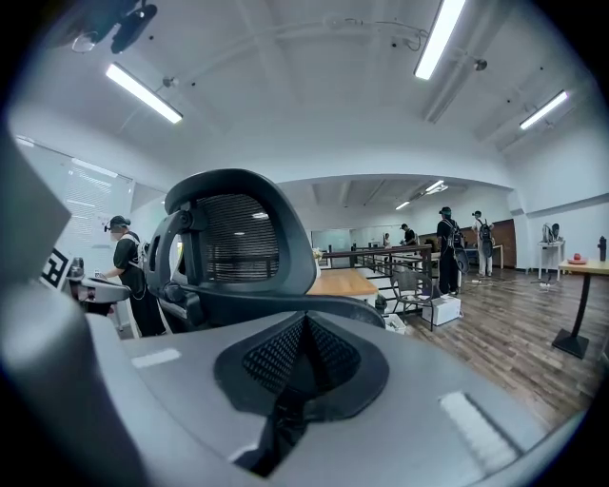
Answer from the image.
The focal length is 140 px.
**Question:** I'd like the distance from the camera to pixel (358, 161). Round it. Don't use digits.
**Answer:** One hundred ninety-four centimetres.

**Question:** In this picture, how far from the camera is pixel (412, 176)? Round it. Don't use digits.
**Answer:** One hundred eighty-seven centimetres.

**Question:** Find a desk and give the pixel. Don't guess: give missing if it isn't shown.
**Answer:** (347, 282)

